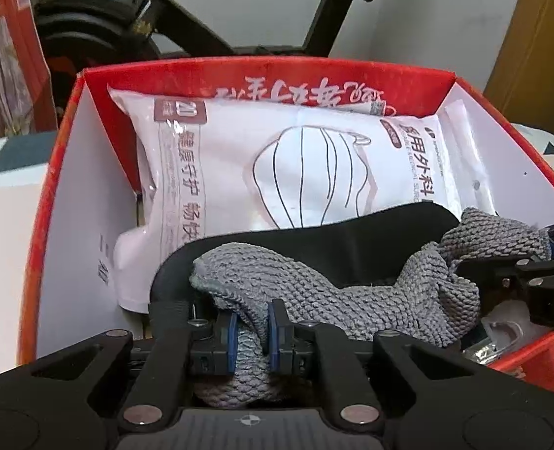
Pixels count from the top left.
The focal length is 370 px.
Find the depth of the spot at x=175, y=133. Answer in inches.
7.5 inches
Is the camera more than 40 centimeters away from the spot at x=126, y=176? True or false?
false
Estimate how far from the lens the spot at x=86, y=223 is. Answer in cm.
16.6 centimeters
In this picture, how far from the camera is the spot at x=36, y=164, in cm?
31.3 centimeters
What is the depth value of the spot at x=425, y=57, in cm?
81.5 centimeters
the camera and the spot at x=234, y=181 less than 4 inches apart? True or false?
false
